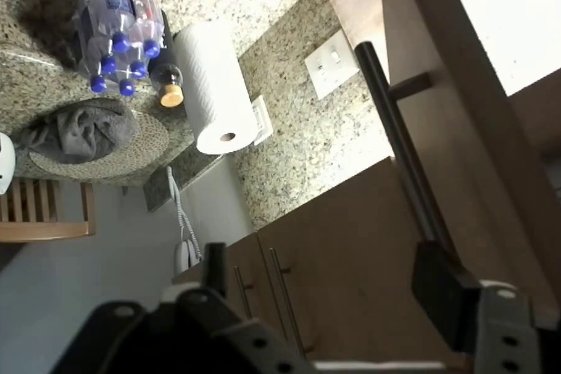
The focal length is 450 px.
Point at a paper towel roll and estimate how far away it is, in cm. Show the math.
Pixel: (221, 119)
Edge pixels: (194, 24), (231, 152)
Span in the image = sqrt((231 - 194)**2 + (152 - 24)**2) = 133 px
Actual span ~ 31.6 cm
Depth = focal length * actual span / span in the image = 450 * 31.6 / 133 = 106.9 cm
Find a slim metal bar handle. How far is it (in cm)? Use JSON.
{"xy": [237, 275], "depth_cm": 79.2}
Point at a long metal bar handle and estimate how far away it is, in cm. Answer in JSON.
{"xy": [386, 94], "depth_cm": 26.4}
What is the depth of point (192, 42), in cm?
107.2
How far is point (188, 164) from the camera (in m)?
1.415
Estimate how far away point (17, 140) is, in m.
1.142
